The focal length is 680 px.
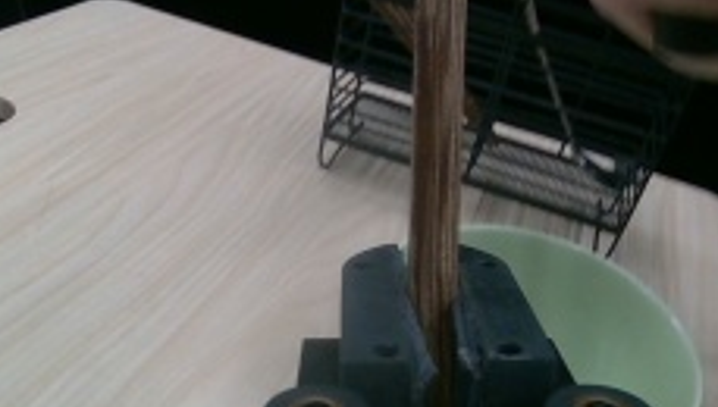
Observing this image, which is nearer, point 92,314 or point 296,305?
point 92,314

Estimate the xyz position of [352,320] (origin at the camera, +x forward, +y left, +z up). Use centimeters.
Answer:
(8.6, 0.1, -1.5)

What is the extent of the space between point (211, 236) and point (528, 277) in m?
0.185

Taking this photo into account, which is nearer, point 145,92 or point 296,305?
point 296,305

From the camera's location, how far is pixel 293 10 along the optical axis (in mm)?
1280

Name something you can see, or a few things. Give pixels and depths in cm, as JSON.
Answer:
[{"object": "long brown wooden chopstick", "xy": [440, 120], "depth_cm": 9.1}]

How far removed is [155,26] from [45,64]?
0.421ft

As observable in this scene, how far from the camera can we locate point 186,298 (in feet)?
1.126

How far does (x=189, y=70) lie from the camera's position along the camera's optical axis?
1.862ft

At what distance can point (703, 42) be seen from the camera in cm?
18.0

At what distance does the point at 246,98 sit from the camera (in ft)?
1.786

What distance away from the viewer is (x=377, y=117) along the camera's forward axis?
0.531 meters

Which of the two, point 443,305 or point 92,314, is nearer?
point 443,305

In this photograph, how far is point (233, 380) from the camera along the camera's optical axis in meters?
0.304

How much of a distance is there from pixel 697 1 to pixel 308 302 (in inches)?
9.52

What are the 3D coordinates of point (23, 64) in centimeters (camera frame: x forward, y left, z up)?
(52.3, 25.5, 10.5)

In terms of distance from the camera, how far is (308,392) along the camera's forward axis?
73 millimetres

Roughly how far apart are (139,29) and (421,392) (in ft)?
1.993
